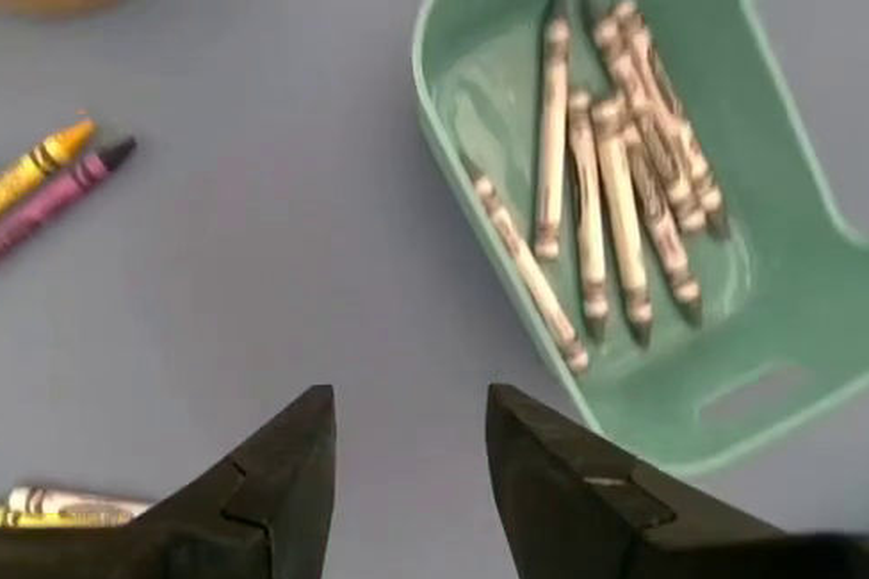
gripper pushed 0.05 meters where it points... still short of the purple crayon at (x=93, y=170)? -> yep
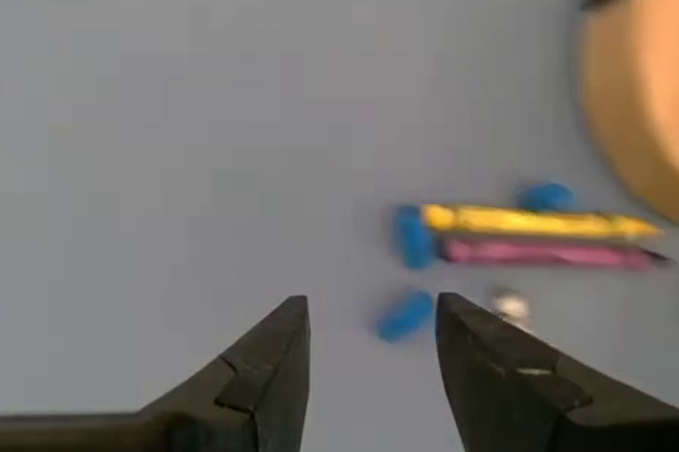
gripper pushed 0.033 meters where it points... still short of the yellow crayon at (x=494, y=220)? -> yep
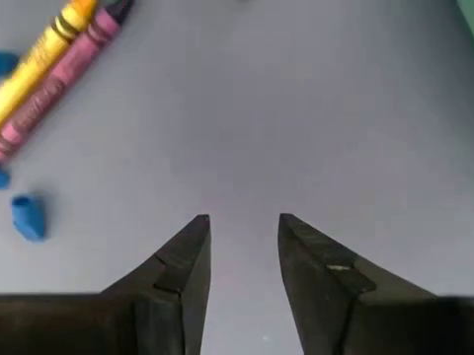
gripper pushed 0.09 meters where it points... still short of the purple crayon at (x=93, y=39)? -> nope
